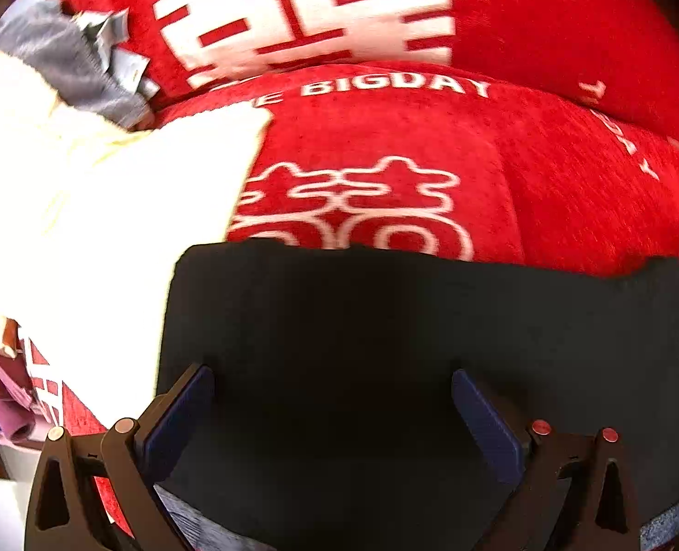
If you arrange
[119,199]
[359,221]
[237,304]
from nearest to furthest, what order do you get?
[237,304] → [359,221] → [119,199]

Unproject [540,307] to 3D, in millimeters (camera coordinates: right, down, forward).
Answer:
(91, 14, 105)

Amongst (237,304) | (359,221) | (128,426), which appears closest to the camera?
(128,426)

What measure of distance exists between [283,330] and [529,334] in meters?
0.106

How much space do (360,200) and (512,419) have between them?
0.145 metres

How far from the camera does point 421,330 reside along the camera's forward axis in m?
0.108

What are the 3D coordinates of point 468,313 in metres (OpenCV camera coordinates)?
(0.053, 0.015, 0.109)

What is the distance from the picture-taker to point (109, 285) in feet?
0.557

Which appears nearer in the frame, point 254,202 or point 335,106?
point 254,202

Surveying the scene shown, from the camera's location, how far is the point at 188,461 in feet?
0.321

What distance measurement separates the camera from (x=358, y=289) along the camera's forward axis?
0.116 metres

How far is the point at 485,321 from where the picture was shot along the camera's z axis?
0.107 m

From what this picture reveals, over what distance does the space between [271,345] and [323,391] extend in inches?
1.11

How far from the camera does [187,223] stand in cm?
17.9

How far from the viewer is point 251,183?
7.45 inches

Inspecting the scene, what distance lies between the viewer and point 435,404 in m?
0.099

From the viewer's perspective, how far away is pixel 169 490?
0.092 m

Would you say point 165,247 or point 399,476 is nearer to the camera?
point 399,476

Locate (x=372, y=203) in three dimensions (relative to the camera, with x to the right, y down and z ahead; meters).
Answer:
(0.021, -0.045, 0.172)

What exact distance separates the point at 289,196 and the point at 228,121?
12.0cm

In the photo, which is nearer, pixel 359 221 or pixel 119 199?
pixel 359 221

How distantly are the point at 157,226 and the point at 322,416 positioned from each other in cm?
18.1

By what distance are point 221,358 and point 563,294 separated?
0.161 m
